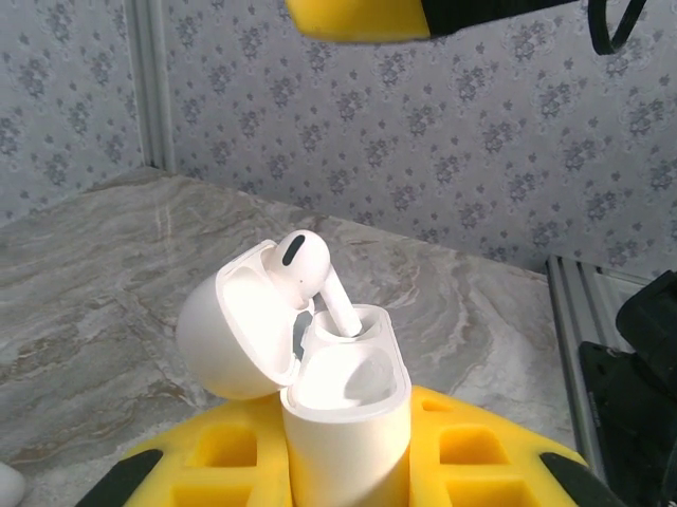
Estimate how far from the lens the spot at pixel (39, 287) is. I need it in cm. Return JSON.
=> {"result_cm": 44.8}
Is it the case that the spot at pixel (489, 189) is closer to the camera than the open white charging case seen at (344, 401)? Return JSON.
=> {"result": false}
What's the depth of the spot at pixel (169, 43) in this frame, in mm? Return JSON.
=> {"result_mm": 703}
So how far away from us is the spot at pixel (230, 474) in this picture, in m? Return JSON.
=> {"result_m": 0.056}
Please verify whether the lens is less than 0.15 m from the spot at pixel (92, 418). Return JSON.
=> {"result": false}
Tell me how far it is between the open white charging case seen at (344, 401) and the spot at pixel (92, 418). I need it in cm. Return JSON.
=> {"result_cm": 34.8}
